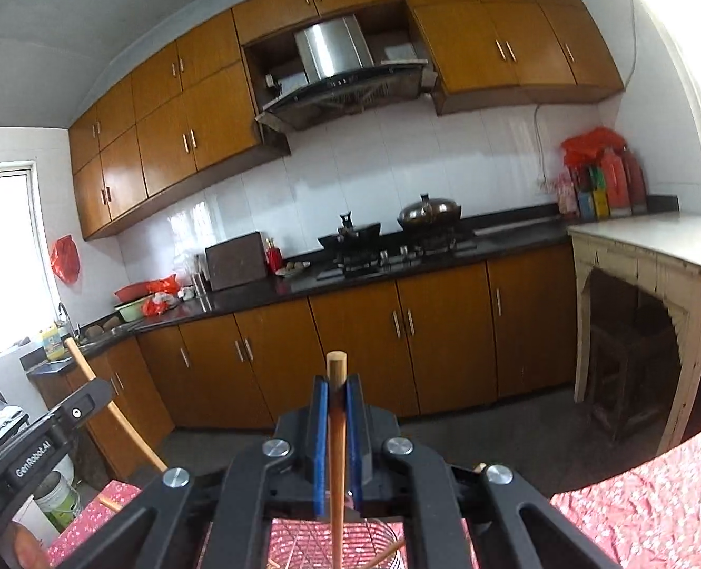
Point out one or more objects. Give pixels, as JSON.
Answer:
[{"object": "worn pale side table", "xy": [664, 256]}]

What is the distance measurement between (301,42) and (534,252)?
1.50 m

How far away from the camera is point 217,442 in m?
1.55

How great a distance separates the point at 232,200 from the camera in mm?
1913

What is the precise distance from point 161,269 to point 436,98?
7.042ft

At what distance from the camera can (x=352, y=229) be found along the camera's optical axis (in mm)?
1395

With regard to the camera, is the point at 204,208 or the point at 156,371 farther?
the point at 204,208

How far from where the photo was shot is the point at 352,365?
4.589ft

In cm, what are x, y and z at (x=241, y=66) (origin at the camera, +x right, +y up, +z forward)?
(-54.6, 115.1, 133.7)

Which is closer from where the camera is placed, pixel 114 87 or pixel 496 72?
pixel 496 72

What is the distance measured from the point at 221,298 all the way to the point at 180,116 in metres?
1.08

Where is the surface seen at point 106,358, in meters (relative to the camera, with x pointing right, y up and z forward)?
(-1.307, -0.375, 1.344)

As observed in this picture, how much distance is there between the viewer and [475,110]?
1532 mm

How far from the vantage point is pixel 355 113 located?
1673mm

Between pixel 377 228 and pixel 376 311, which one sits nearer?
pixel 376 311

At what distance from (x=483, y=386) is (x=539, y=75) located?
1529mm

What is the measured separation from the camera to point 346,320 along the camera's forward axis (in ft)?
4.43

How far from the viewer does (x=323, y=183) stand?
1796 mm
